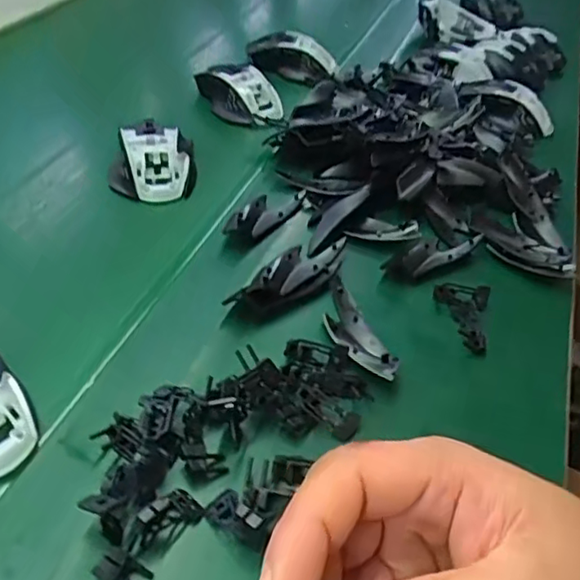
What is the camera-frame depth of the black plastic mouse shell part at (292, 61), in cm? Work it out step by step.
Opposite edges: (250, 42), (334, 73)
True size parallel to the image plane ≈ 10.8 cm
Apparent size = √((334 − 250)² + (73 − 42)²) = 90 px
Focal length ≈ 610 px
Depth = focal length × true size ÷ apparent size = 610 × 10.8 ÷ 90 = 73.2 cm
